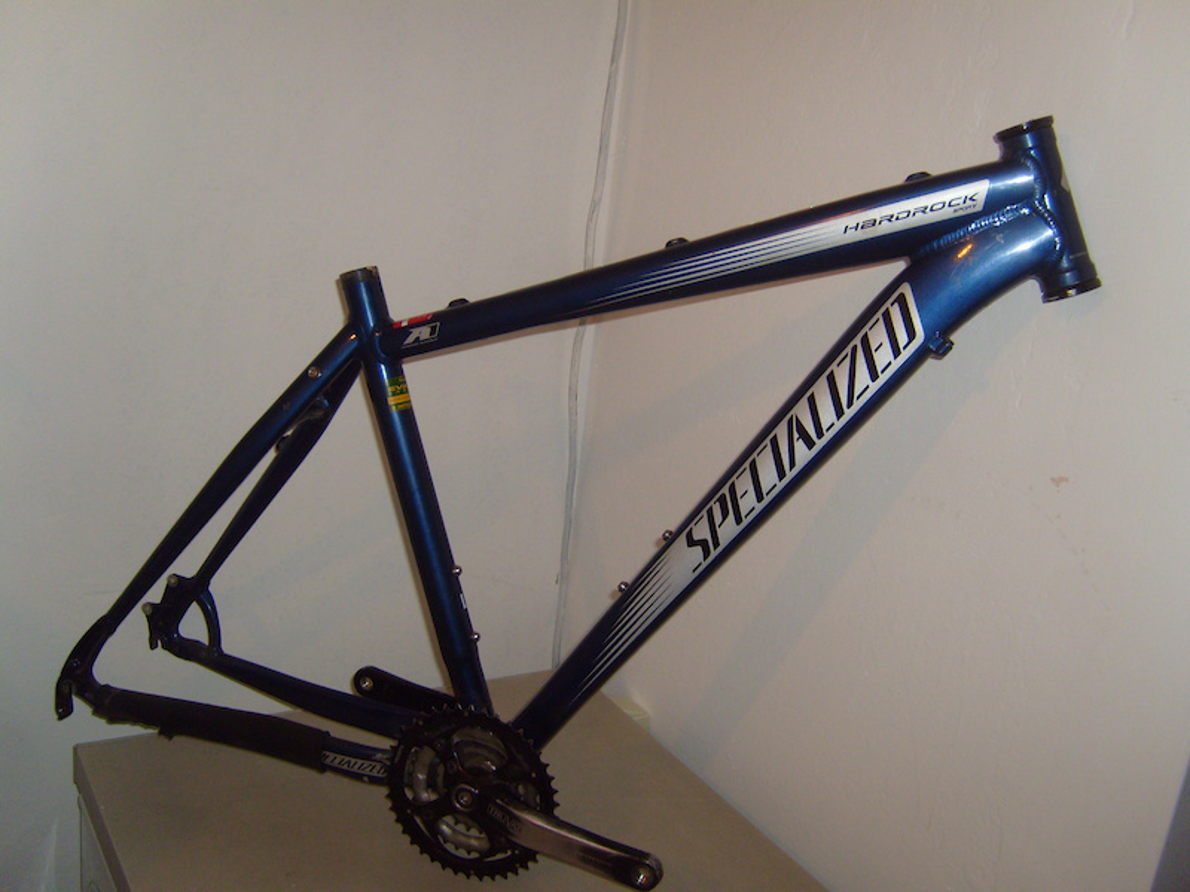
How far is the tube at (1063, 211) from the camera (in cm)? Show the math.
Endpoints: (1022, 123), (1072, 296)
Actual size ≈ 13.5 cm
Apparent size = √((1072 - 1022)² + (296 - 123)²) = 180 px
Focal length ≈ 1200 px
Depth = focal length · actual size / apparent size = 1200 · 13.5 / 180 = 90.0 cm
